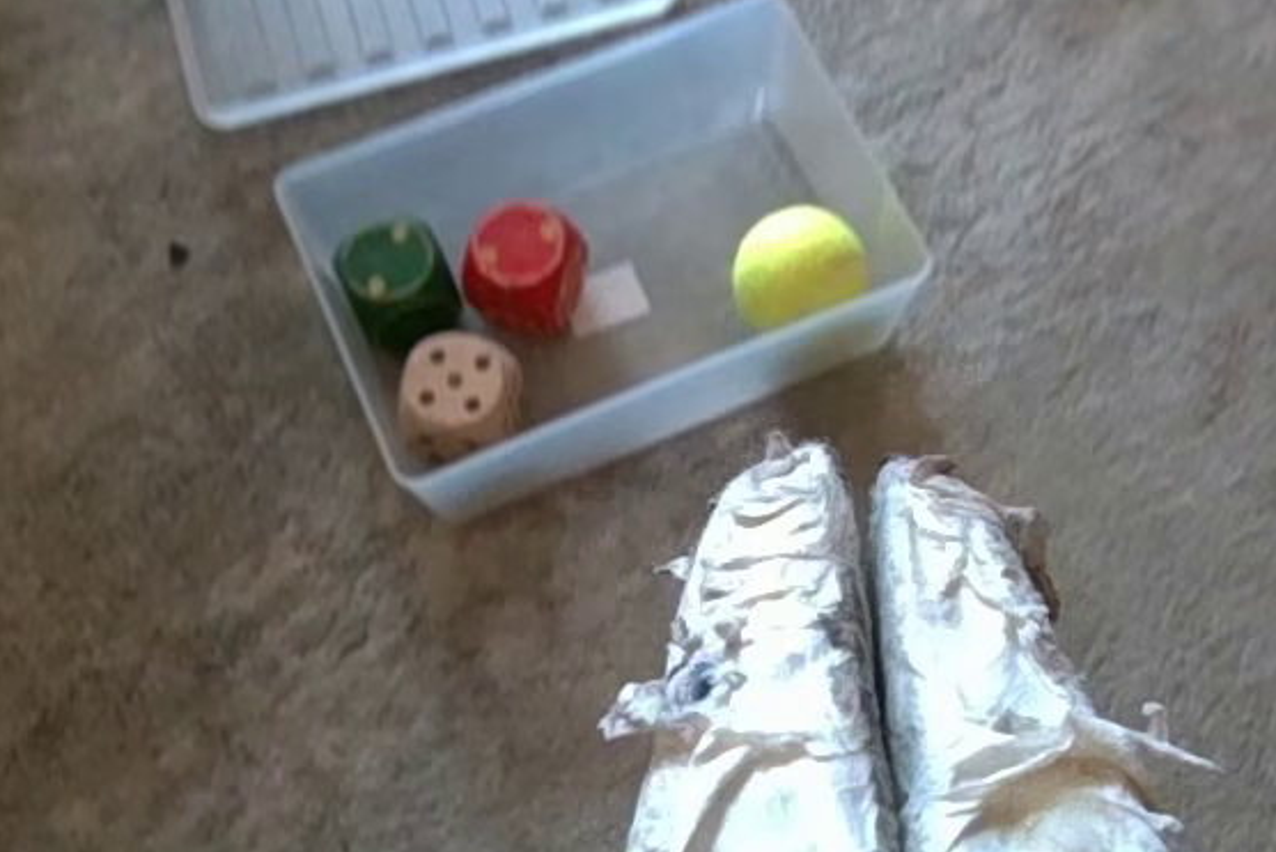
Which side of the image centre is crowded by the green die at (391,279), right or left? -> Left.
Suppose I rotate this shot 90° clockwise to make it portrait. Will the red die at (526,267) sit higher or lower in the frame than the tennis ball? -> Higher.
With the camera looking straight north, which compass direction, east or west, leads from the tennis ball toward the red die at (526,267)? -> West.
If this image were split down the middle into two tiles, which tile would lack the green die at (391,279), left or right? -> Right.
